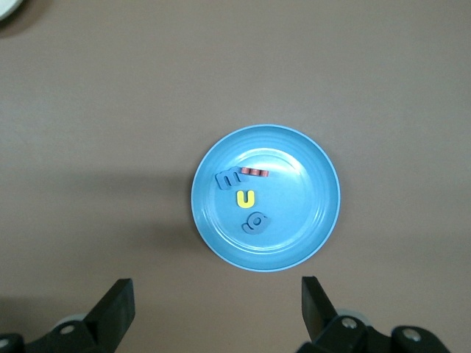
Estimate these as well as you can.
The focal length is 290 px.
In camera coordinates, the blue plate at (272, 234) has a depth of 39.7 cm.
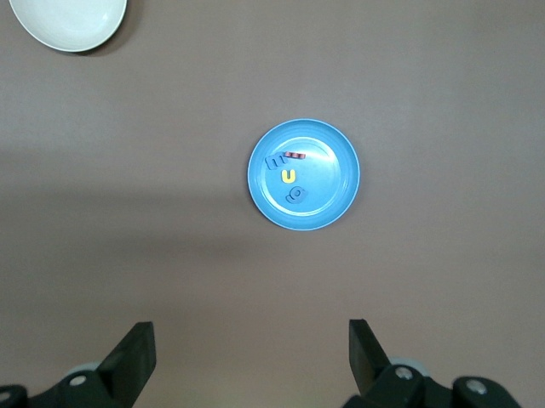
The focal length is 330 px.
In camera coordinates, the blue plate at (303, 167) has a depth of 59.7 cm.
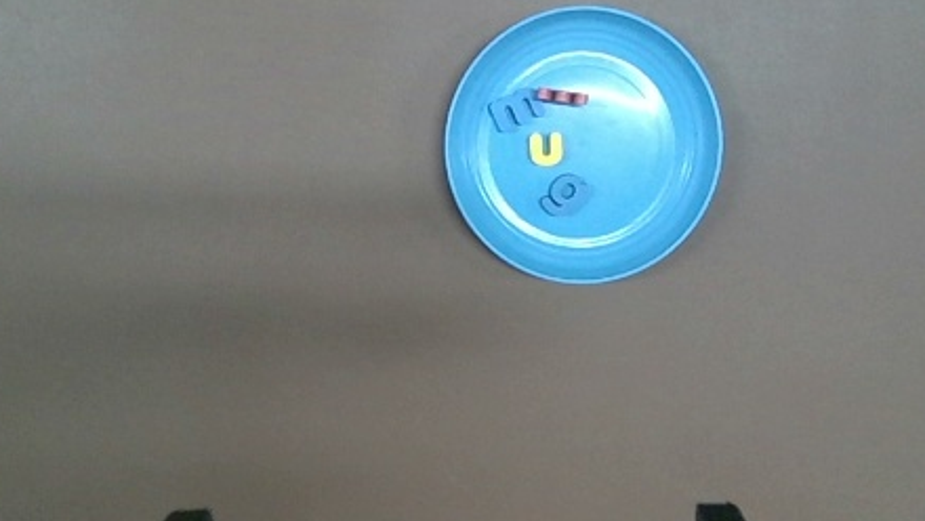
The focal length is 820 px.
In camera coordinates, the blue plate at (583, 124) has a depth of 59.4 cm.
